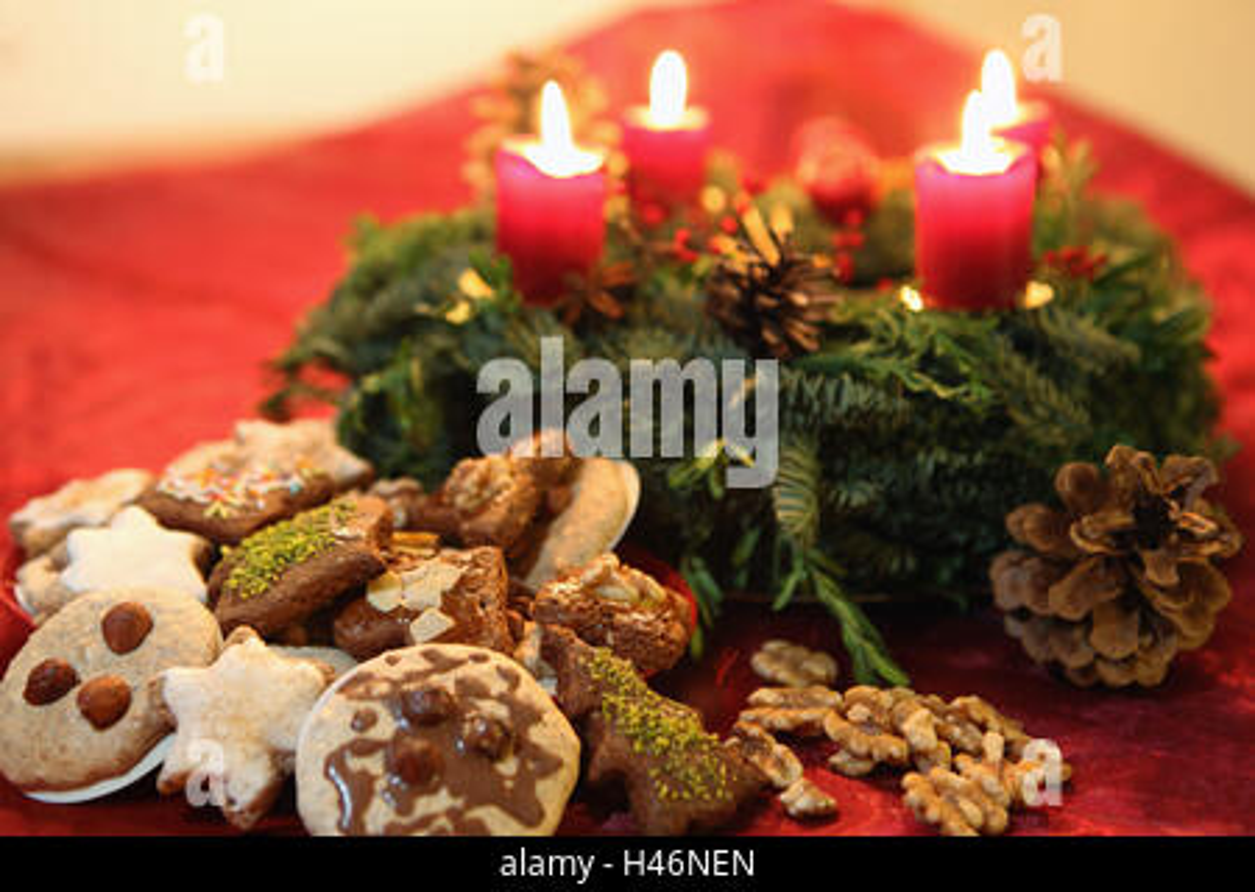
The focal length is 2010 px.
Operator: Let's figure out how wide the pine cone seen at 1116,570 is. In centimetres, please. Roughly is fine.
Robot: 6 cm
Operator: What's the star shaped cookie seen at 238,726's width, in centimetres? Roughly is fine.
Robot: 4 cm
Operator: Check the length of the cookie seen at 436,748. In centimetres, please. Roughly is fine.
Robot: 7 cm
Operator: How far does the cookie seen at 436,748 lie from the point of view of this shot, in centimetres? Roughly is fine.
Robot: 51 cm
